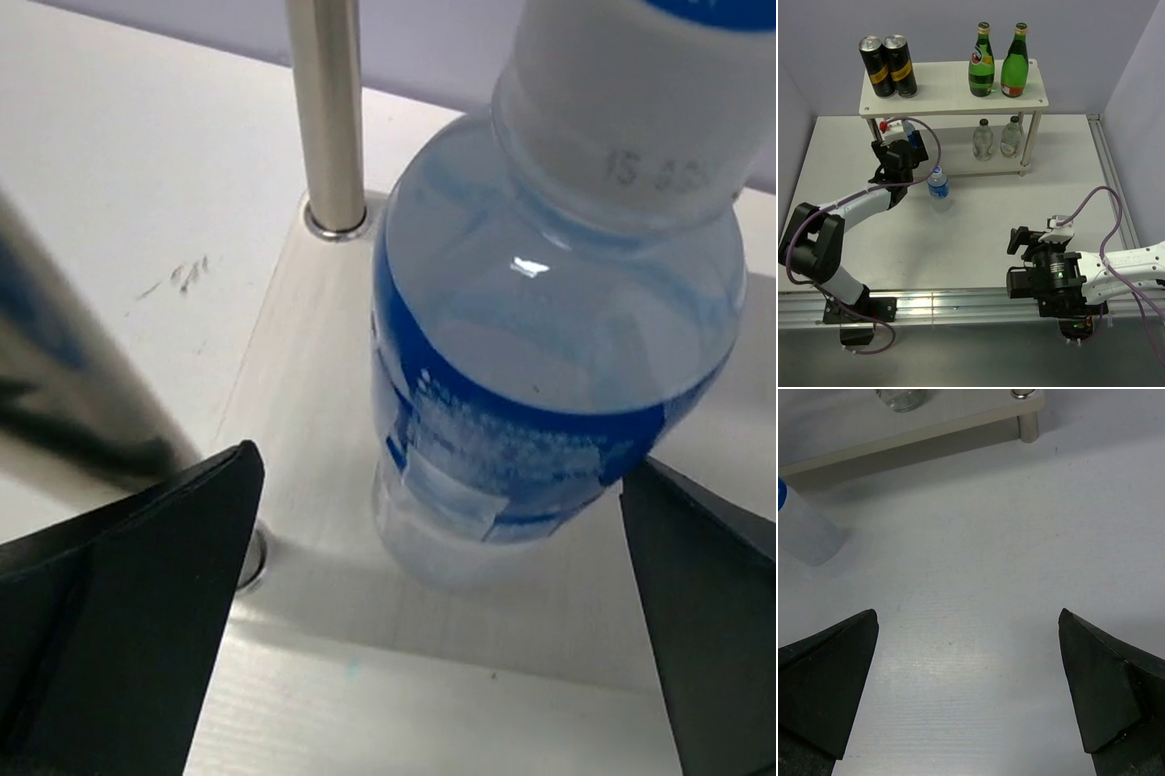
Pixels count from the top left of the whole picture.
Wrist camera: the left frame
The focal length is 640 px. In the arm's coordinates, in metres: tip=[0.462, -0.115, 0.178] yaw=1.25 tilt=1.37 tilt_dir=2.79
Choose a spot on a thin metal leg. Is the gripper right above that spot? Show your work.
Thin metal leg: pixel (323, 114)
Where the gripper would land: (408, 555)
Gap right in the image ≈ -0.044 m
Gap up in the image ≈ 0.146 m
Image right, in the arm's axes = (cos(yaw), sin(yaw)) = (cos(1.25), sin(1.25)) = (0.315, 0.949)
Image up, in the arm's axes = (-sin(yaw), cos(yaw)) = (-0.949, 0.315)
Move = gap right · image right + gap up · image up = -0.044 · (0.315, 0.949) + 0.146 · (-0.949, 0.315) = (-0.152, 0.004) m
Target = tip + move = (0.462, -0.115) + (-0.152, 0.004) = (0.310, -0.111) m
Distance to move = √((-0.152)² + 0.004²) = 0.152 m
Lined up (within 0.02 m)? 0.152 ≥ 0.02, so no
